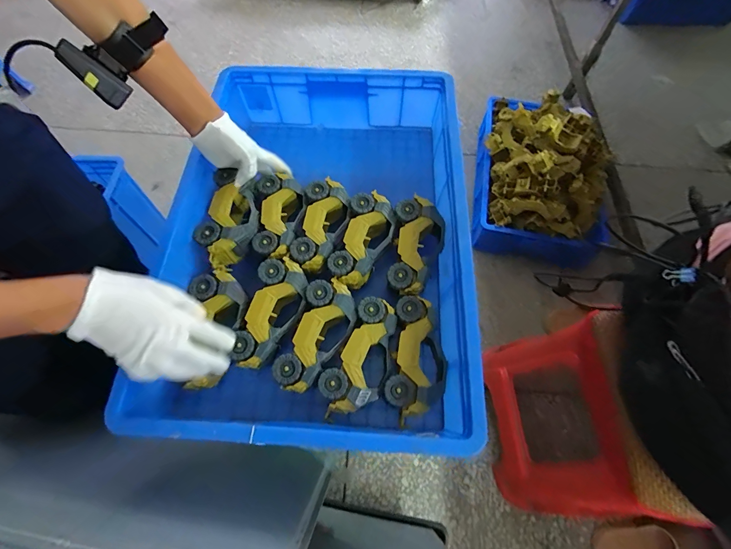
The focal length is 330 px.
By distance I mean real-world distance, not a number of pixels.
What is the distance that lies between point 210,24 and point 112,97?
1628mm

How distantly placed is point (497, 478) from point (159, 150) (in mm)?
1471

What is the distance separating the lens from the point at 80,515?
1.083ft

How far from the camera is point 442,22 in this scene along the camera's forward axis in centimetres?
171.7

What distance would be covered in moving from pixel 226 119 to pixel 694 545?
1221 millimetres

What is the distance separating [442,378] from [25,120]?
1.925 feet

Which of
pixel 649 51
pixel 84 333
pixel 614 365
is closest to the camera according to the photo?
pixel 84 333

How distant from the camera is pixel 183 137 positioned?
47.55 inches

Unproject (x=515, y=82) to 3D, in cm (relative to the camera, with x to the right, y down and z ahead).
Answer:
(68.6, -88.2, 152.5)

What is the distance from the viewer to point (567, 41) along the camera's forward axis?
148.7 cm

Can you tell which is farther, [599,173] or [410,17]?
[410,17]

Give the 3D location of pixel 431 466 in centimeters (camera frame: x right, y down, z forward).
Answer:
(16.8, 48.6, 84.2)

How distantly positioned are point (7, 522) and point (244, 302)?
298 millimetres

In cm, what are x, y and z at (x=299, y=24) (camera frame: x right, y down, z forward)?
(-33.6, -126.4, 168.3)

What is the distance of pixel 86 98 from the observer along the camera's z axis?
1263 millimetres

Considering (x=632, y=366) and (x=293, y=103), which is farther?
(x=293, y=103)

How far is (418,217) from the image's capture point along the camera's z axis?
51.5 centimetres

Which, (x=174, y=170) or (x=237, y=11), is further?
(x=237, y=11)

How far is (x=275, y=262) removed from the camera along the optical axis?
19.03 inches

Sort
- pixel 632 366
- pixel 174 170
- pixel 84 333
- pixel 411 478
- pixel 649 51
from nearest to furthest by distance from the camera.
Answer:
pixel 84 333
pixel 632 366
pixel 411 478
pixel 174 170
pixel 649 51

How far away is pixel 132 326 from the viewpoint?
0.341m

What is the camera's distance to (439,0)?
1775 millimetres

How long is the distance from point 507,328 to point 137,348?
95.3cm
